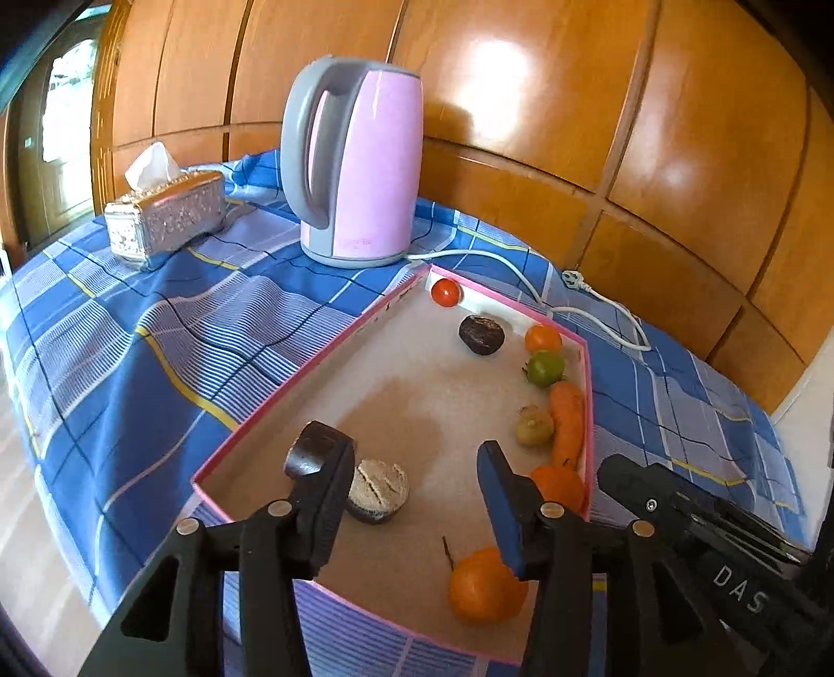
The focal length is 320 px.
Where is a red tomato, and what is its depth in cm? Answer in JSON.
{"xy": [446, 292], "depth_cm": 31.6}
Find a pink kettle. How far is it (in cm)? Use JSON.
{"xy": [360, 167], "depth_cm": 27.8}
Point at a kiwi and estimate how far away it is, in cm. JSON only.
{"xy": [533, 427], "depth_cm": 21.1}
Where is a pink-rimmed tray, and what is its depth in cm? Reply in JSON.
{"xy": [292, 386], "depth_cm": 17.6}
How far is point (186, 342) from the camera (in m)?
0.218
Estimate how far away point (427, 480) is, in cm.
18.1
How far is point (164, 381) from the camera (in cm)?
18.1
